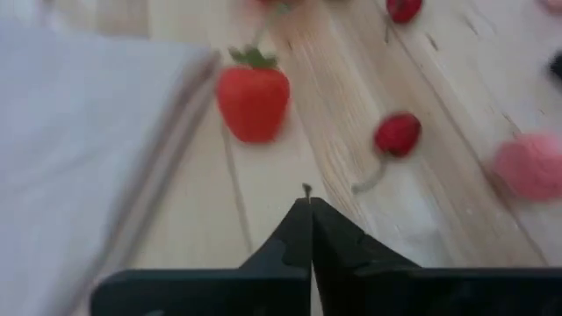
Prompt: Need depth of the spot at pixel x=239, y=193 from the camera. Measure in cm.
Response: ~15.1cm

Prompt: Say whether the spot at pixel x=414, y=116 is located less than 7.1cm from the camera that shot this.
Response: No

Prompt: Say the depth of the spot at pixel x=262, y=104. Measure in cm.
Response: ~14.2cm

